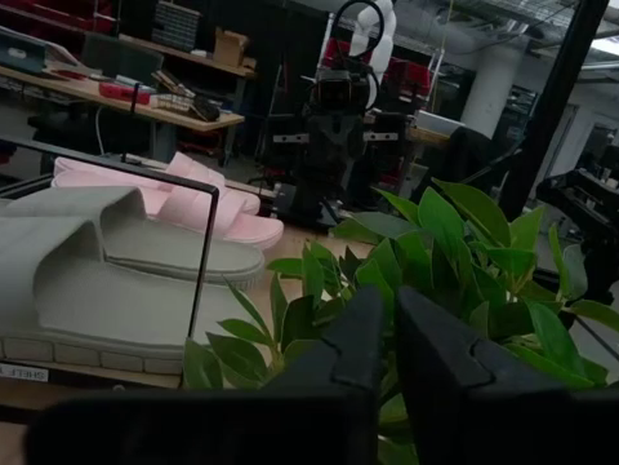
Give the horizontal offset in the image from the fingertips to the grey slide at [39, 302]. 20.5 cm to the left.
What forward advance puts the fingertips level with the grey slide at [39, 302]? 13.1 cm.
